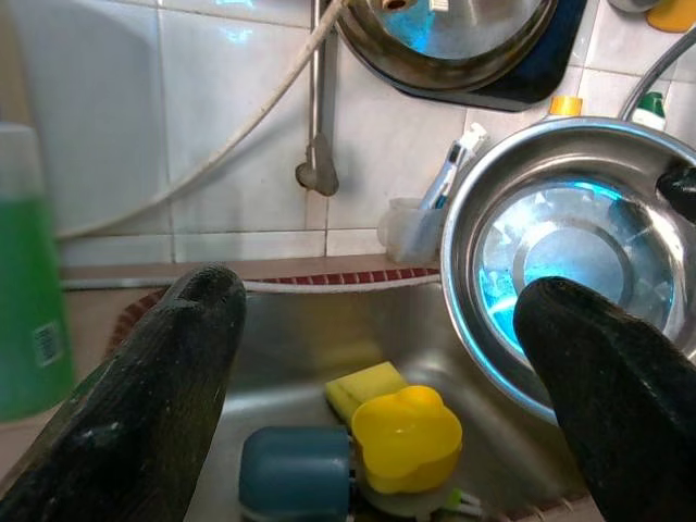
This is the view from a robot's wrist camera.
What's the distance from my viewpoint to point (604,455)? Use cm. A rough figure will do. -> 7
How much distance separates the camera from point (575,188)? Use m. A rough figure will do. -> 0.21
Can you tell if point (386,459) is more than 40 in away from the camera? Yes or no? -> No.
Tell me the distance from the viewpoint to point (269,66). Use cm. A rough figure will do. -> 49
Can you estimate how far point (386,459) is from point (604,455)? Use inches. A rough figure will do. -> 14
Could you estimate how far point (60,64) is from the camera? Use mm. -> 426
